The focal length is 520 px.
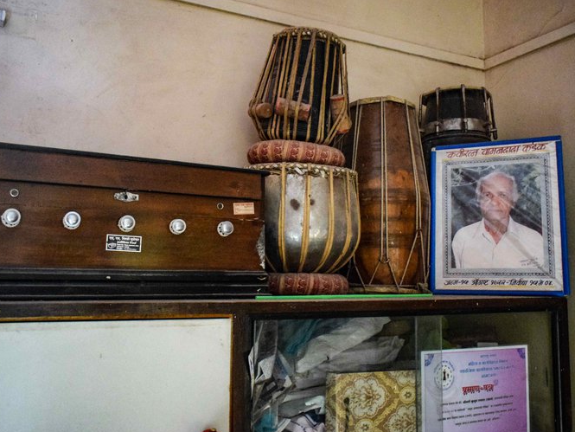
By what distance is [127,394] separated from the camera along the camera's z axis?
101 cm

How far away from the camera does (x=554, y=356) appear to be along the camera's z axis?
162 cm

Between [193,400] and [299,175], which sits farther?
[299,175]

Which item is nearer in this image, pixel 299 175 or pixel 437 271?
pixel 299 175

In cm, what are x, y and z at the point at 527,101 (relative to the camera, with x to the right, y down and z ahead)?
(99, -47, 221)

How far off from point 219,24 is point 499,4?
1.34 m

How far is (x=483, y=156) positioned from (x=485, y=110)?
12.3 inches

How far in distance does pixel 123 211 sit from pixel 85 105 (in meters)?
0.72

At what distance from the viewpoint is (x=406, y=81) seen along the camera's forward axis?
2266mm

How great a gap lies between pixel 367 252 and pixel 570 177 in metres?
0.88

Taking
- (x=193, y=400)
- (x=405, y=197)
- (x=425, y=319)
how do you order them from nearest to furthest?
(x=193, y=400) → (x=425, y=319) → (x=405, y=197)

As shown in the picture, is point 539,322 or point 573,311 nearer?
point 539,322

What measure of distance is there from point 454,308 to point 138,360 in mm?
855

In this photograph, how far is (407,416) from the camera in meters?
1.40

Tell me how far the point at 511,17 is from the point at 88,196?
2058mm

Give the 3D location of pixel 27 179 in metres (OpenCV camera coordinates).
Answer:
(-0.51, -0.07, 1.01)

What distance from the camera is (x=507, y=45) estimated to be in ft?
7.70

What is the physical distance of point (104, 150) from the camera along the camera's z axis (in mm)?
1676

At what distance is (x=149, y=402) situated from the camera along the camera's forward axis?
103 centimetres

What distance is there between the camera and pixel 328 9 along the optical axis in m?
2.10

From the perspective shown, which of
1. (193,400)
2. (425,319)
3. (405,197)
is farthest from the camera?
(405,197)

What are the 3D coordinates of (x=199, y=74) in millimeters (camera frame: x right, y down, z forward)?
(-312, -498, 1837)

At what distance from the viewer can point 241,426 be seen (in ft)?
3.64
